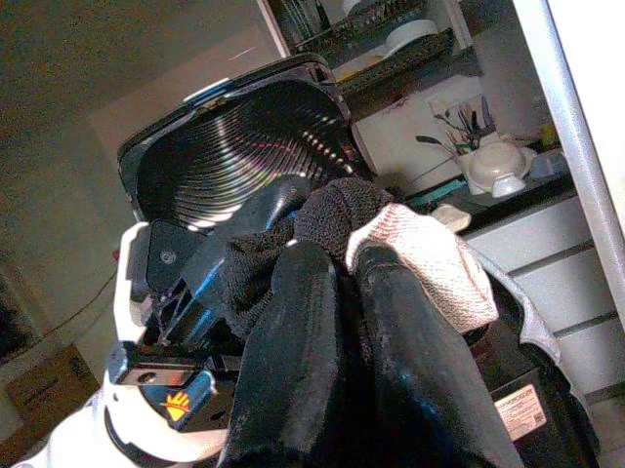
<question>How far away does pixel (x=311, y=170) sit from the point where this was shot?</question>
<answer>28.6 inches</answer>
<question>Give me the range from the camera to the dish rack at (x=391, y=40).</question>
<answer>46.5 inches</answer>
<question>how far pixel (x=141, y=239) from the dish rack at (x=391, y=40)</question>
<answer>47.3 inches</answer>
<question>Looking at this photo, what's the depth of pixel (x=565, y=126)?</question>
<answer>12.7 inches</answer>
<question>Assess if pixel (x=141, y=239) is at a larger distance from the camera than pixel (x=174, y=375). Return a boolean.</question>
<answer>true</answer>
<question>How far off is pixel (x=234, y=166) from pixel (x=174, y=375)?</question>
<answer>25.2 inches</answer>
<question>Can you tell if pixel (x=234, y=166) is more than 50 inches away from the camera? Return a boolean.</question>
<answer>false</answer>
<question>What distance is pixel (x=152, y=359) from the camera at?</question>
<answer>5.0 inches</answer>
